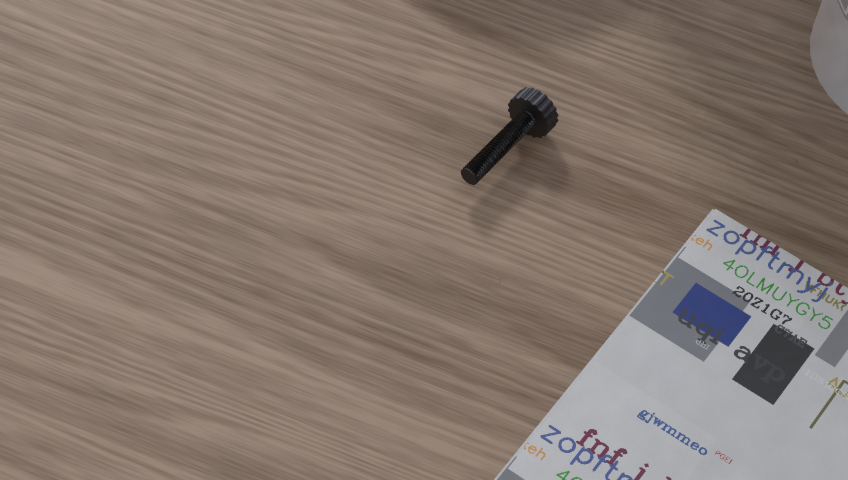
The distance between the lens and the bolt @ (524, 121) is 33 inches.
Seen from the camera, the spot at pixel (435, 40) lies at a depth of 34 inches.
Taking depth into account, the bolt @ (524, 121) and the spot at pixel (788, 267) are 5 inches apart.
